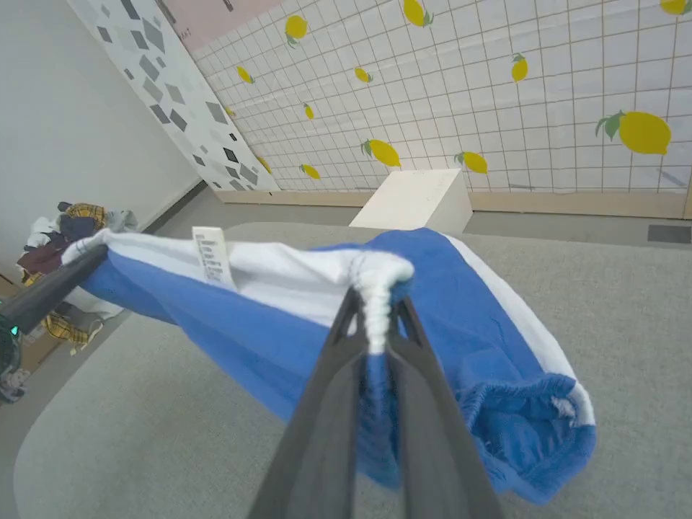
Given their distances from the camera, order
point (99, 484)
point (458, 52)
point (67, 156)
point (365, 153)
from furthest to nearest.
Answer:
point (67, 156), point (365, 153), point (458, 52), point (99, 484)

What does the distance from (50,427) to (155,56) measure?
119.6 centimetres

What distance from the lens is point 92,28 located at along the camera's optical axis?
129.7 cm

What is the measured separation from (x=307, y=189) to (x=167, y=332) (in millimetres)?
899

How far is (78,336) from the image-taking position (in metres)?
1.489

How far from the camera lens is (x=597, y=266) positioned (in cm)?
29.4

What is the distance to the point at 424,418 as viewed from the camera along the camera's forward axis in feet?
0.206

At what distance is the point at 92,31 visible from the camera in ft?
4.303

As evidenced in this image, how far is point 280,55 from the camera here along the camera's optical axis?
0.923 m

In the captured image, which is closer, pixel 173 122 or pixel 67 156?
pixel 173 122

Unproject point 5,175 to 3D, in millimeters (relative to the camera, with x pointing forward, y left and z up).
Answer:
(1509, 1426, 352)

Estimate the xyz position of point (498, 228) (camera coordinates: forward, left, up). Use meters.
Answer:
(0.870, -0.382, 0.078)

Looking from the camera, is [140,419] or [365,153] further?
[365,153]

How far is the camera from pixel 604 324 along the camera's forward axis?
0.817ft

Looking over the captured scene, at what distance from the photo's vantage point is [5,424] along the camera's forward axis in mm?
1326

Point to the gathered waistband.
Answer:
(378, 287)

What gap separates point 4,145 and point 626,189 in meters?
2.165

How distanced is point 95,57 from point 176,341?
181.4cm
